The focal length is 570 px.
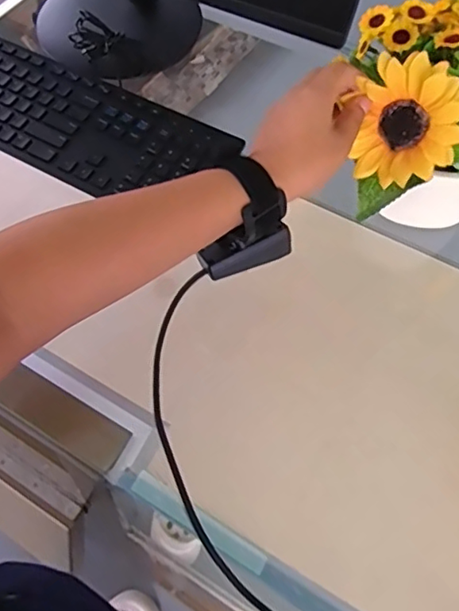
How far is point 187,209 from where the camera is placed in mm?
372

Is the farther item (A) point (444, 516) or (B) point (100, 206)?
(A) point (444, 516)

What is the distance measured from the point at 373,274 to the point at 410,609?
0.342 meters

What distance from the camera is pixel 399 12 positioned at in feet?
1.467

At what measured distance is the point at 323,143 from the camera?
404 mm

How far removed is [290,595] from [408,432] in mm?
373

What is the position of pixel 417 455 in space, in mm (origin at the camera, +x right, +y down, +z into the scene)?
(216, 168, 741)

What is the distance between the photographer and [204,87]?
6.202 feet

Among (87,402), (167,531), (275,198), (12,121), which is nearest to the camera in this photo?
(275,198)

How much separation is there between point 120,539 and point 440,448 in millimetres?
798

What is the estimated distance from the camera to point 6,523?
2.185 ft

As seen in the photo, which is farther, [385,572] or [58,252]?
[385,572]

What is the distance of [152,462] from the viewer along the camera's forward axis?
1.476ft

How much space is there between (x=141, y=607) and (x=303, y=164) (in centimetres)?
109.7

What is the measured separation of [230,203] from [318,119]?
0.296 ft

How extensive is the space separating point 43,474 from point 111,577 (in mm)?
639

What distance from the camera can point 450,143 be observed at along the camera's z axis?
0.413 metres

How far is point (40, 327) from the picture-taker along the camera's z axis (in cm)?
34.9

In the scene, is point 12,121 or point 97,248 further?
point 12,121

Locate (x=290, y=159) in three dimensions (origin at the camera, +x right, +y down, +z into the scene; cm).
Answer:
(4.2, -10.2, 39.3)

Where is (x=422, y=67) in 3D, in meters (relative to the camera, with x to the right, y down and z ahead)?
(0.142, -0.176, 0.418)

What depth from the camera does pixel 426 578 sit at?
672 millimetres

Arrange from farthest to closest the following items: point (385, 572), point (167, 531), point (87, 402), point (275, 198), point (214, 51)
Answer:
point (214, 51) → point (167, 531) → point (385, 572) → point (87, 402) → point (275, 198)
